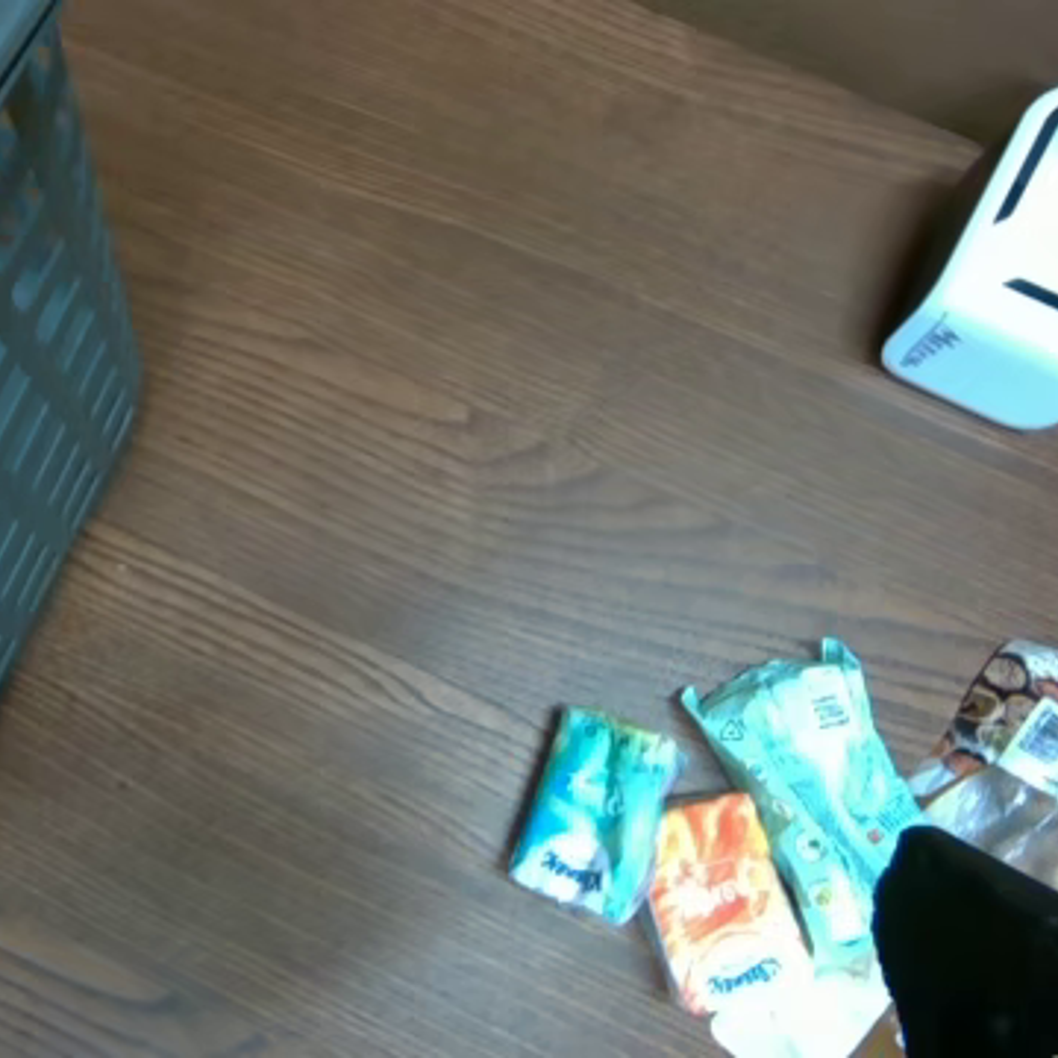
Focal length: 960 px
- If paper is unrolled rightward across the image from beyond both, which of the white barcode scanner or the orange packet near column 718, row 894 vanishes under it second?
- the white barcode scanner
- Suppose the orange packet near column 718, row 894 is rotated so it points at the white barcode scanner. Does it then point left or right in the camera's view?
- right
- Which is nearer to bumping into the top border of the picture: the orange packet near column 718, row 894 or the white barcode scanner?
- the white barcode scanner
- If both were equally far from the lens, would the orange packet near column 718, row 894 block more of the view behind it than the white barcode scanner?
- no
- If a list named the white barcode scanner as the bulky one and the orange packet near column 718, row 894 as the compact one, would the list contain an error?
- no
